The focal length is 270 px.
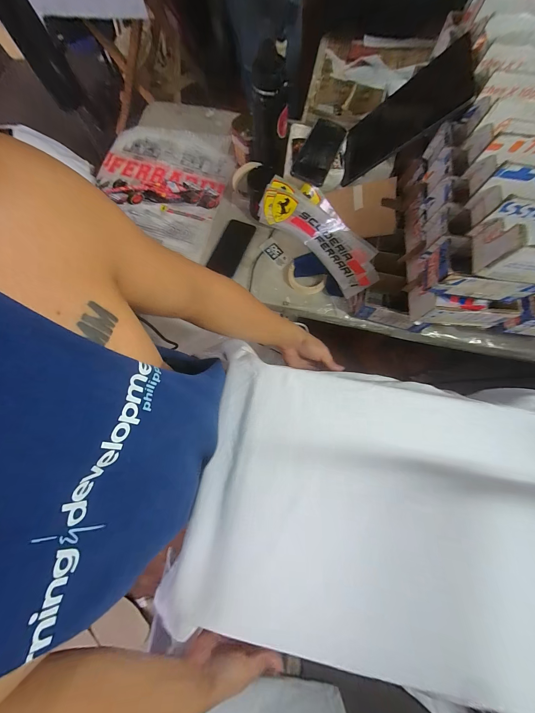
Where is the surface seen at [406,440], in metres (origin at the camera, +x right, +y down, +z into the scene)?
(0.233, 0.141, 0.458)

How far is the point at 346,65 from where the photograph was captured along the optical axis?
0.94 m

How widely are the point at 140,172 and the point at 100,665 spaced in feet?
3.41

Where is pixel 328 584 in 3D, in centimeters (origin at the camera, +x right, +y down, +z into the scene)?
(9.1, 34.9, 41.6)

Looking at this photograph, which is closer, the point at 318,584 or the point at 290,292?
the point at 318,584

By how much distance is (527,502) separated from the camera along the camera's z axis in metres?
0.43

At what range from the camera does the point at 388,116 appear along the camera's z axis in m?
0.64

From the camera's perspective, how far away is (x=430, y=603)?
40.0 cm

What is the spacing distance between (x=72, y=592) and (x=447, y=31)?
1066mm

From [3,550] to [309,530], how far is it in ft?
1.34

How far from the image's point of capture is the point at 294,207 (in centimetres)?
67.3

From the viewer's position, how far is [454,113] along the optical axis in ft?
1.55

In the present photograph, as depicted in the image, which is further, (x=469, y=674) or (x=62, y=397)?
(x=469, y=674)

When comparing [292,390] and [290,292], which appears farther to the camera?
[290,292]

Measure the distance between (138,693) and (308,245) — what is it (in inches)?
32.96

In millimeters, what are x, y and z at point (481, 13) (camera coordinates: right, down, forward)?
(381, -615, 478)

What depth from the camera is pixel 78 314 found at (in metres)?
0.17

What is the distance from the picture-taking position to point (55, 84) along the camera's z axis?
0.81m

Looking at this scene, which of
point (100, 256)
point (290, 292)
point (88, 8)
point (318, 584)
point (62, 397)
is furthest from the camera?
point (88, 8)

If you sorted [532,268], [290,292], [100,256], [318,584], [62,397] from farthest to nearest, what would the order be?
[290,292]
[318,584]
[532,268]
[100,256]
[62,397]

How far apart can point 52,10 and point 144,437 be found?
1.98m

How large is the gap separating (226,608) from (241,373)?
36.2 centimetres

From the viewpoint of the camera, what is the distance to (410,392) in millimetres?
486
